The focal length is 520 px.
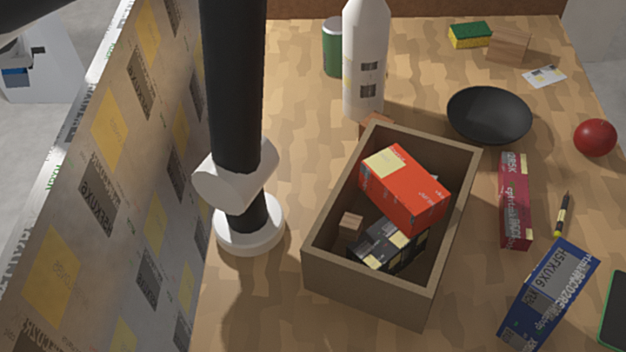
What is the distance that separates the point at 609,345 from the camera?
0.77 m

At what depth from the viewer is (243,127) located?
26.95 inches

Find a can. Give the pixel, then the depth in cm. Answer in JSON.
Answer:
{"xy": [332, 46], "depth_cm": 113.1}

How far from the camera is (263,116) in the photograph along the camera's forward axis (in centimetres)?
112.5

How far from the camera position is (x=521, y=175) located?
3.095 ft

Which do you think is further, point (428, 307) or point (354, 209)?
point (354, 209)

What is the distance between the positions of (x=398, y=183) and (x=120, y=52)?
0.45 m

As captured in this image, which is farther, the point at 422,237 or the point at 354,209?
the point at 354,209

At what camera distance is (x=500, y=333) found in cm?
77.9

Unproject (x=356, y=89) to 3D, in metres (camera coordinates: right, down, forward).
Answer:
(0.087, -0.172, 1.035)

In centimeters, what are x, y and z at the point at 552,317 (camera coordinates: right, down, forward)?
(30.8, 18.2, 66.7)

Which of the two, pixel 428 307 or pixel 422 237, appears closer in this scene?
pixel 428 307

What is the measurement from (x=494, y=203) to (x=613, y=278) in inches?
8.79

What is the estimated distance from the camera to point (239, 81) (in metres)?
0.61

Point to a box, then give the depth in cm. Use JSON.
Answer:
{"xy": [402, 190], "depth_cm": 79.3}

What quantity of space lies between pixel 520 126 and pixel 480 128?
0.253ft

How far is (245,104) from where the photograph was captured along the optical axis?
2.135 ft

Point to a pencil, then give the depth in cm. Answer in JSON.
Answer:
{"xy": [562, 215], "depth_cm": 91.5}

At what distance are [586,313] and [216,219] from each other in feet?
2.03

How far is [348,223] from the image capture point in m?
0.80
